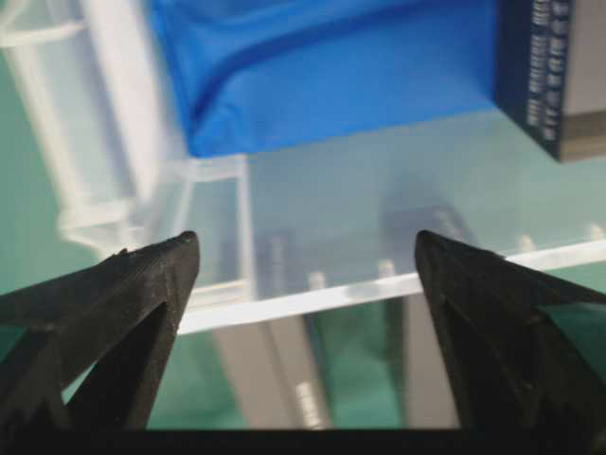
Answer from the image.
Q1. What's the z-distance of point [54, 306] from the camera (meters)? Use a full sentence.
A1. The distance from the camera to point [54, 306] is 0.10 meters.

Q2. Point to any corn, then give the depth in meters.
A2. The camera can't see the corn from here.

